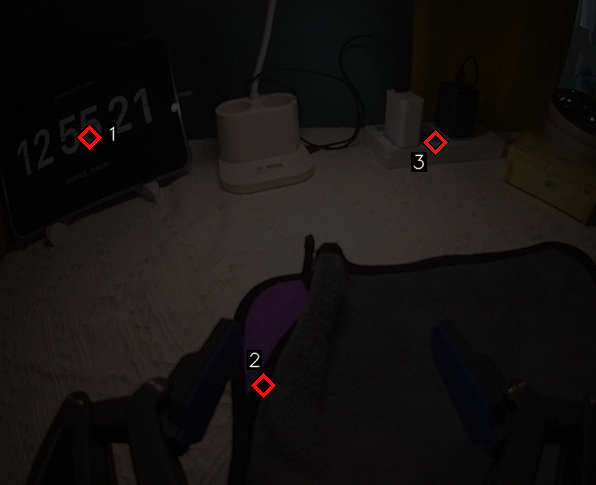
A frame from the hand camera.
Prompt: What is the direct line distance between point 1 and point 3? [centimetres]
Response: 41.1 centimetres

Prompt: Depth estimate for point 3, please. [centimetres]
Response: 32.8 centimetres

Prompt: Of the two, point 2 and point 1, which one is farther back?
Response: point 1

